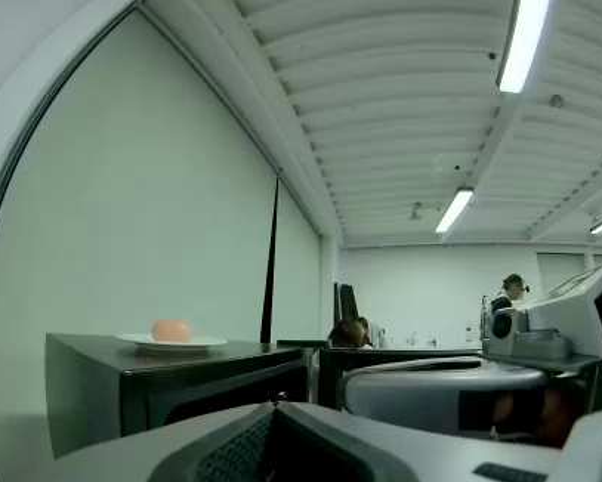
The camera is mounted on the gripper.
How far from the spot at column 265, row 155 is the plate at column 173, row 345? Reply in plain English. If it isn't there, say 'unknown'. The Euclidean distance from the plate at column 173, row 345 to the spot at column 265, row 155 measures 2.02 m.
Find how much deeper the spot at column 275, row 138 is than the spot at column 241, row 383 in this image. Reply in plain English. Relative to the spot at column 241, row 383, the spot at column 275, row 138 is further back by 1.71 m.
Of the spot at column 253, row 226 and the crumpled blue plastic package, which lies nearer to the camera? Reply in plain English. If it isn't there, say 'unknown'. unknown
